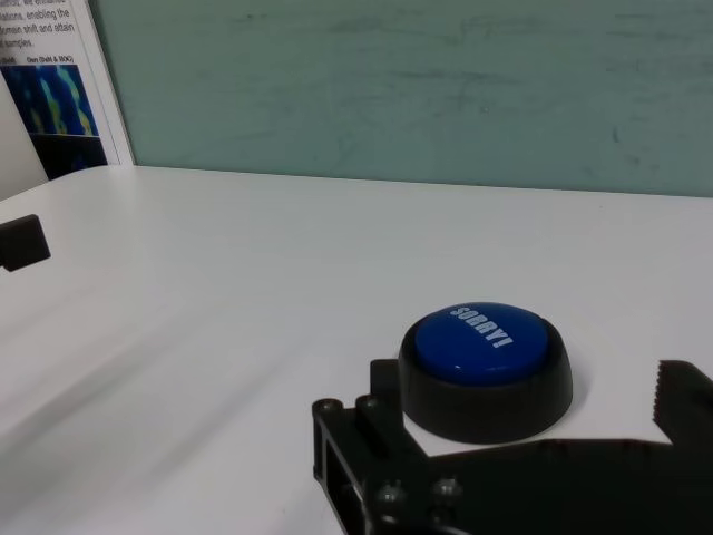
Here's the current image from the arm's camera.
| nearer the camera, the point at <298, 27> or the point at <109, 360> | The point at <109, 360>. |
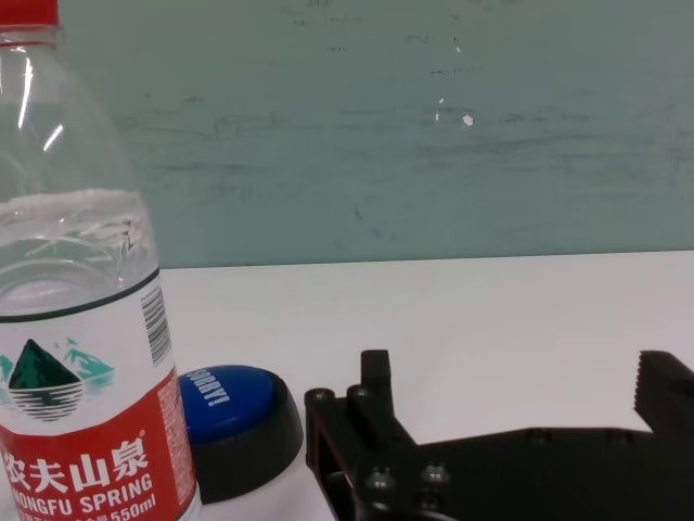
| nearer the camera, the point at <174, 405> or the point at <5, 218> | The point at <5, 218>. |
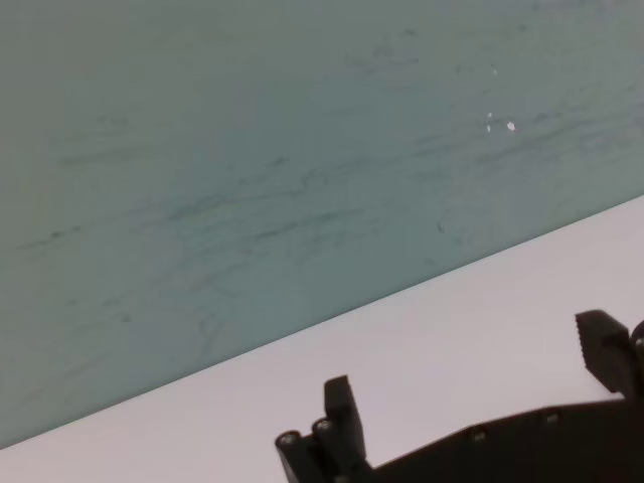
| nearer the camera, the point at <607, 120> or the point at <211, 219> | The point at <211, 219>. |
